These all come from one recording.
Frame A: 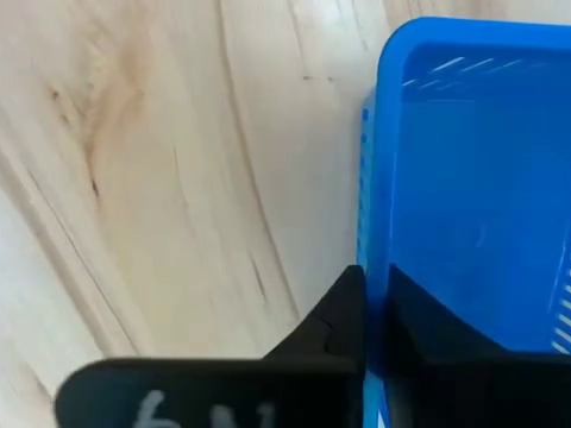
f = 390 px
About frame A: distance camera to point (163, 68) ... 0.120 m
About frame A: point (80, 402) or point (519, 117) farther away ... point (519, 117)
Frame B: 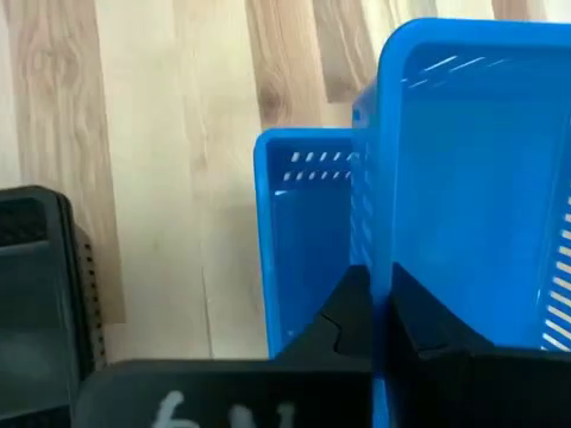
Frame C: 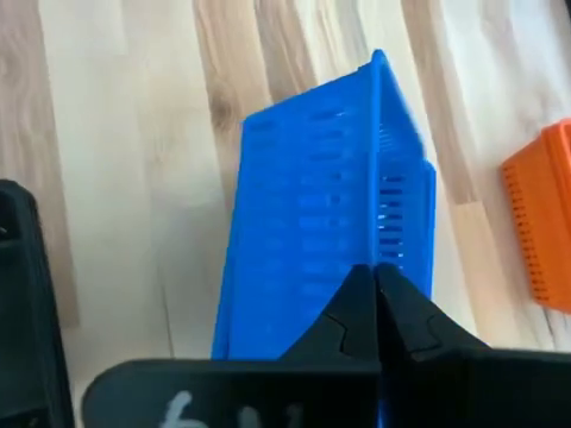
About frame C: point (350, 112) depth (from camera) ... 0.128 m
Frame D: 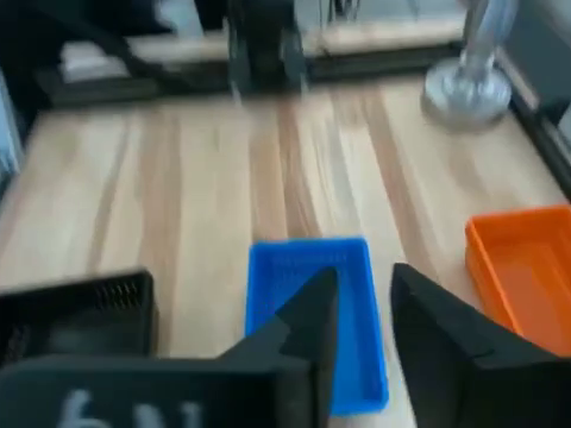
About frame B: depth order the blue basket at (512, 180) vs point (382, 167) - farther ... the blue basket at (512, 180)
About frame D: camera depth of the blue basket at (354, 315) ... 0.384 m
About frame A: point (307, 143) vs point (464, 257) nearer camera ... point (307, 143)
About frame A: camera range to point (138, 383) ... 0.036 m
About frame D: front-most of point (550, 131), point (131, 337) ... point (131, 337)
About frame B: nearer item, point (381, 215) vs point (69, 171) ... point (381, 215)
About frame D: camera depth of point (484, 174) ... 0.490 m
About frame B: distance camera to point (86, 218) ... 0.227 m
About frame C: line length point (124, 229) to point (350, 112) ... 0.162 m
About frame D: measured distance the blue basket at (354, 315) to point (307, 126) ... 0.299 m
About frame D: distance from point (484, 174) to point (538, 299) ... 0.182 m
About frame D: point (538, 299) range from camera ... 0.379 m
